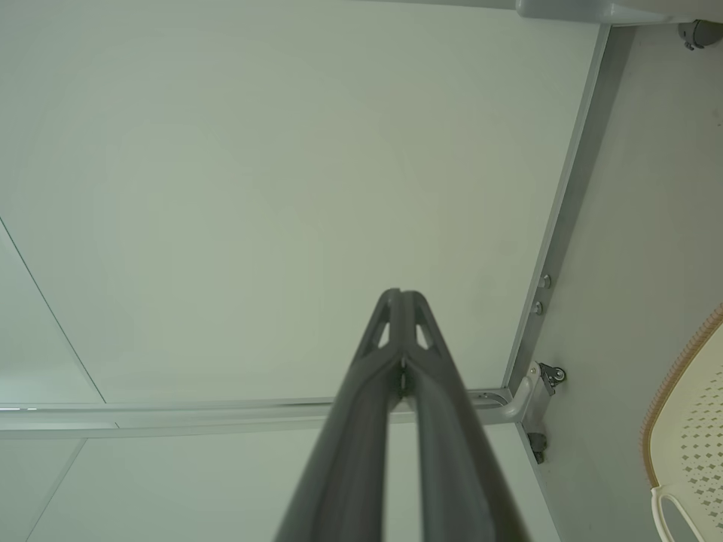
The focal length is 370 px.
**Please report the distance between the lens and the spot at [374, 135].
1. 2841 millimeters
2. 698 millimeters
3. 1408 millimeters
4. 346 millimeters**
2. 698 millimeters

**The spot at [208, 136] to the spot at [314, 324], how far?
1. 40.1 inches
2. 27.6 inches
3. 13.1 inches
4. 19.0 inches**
4. 19.0 inches

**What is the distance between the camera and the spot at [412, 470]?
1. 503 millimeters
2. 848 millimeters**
2. 848 millimeters

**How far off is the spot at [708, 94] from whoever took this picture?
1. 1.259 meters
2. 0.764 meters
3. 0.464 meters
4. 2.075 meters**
3. 0.464 meters

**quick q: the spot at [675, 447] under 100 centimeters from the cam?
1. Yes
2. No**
1. Yes

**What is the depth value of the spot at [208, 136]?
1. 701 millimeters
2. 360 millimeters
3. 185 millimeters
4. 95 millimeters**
1. 701 millimeters

